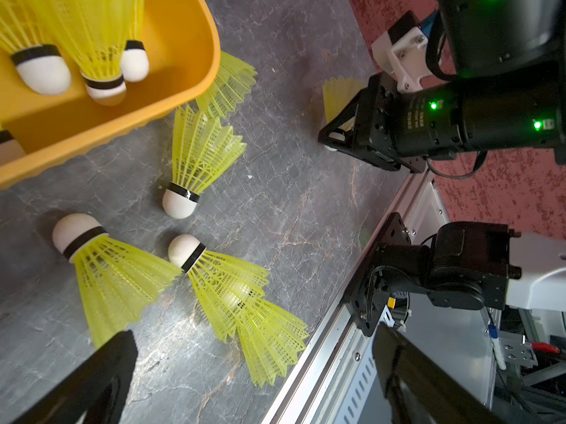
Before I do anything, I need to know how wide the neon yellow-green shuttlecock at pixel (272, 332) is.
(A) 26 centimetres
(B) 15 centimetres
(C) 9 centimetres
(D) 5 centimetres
D
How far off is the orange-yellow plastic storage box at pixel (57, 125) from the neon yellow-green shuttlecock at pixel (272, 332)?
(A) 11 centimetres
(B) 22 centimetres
B
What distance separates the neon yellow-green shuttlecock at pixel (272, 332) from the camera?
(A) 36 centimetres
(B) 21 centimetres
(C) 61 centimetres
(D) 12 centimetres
B
